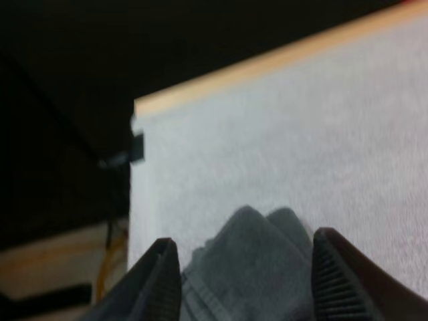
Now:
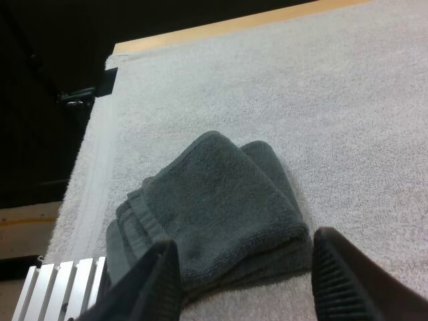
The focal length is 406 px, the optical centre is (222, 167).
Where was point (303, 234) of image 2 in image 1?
hidden
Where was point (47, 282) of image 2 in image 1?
out of view
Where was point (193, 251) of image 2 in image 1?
out of view
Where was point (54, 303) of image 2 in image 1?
out of view
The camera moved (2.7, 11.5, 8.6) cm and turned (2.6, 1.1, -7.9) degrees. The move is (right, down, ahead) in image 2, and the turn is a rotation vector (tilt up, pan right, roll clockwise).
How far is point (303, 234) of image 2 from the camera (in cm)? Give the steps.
In image 1: hidden, so can't triangulate
Depth by eye ≈ 31.9 cm
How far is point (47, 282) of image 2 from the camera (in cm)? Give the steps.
In image 1: out of view, so can't triangulate
Depth by eye ≈ 36.2 cm
